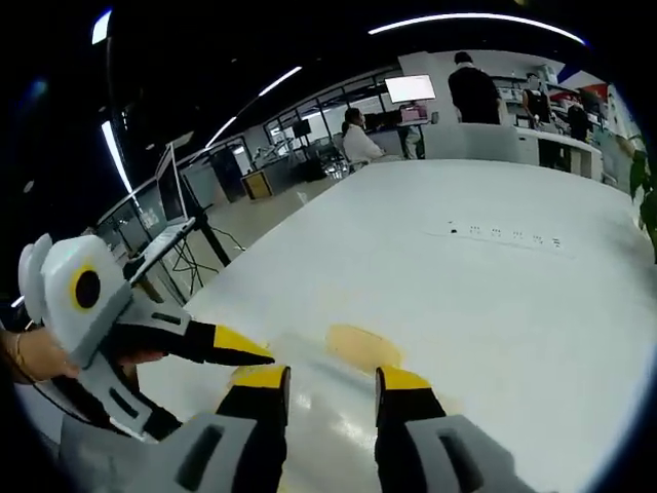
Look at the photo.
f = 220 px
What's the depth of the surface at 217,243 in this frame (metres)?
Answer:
~0.74 metres
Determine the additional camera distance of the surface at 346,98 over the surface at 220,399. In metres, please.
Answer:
~3.48 metres
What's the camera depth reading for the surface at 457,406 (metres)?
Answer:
~0.13 metres
